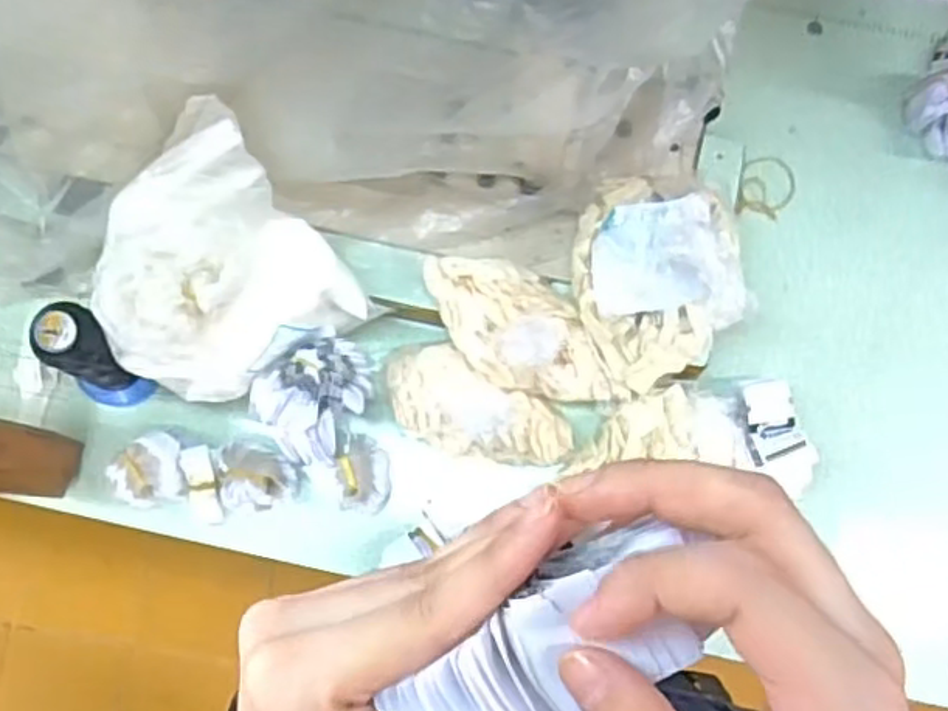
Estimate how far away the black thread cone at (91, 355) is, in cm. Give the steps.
Edges: (42, 307), (130, 407)
Real size ≈ 9.3 cm
Apparent size = √((130 - 42)² + (407 - 307)²) = 133 px
Focal length ≈ 920 px
Depth = focal length × real size / apparent size = 920 × 9.3 / 133 = 64.3 cm
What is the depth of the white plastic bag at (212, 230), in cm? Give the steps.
Edges: (190, 100), (361, 323)
Real size ≈ 18.9 cm
Apparent size = √((361 - 190)² + (323 - 100)²) = 281 px
Depth = focal length × real size / apparent size = 920 × 18.9 / 281 = 61.9 cm
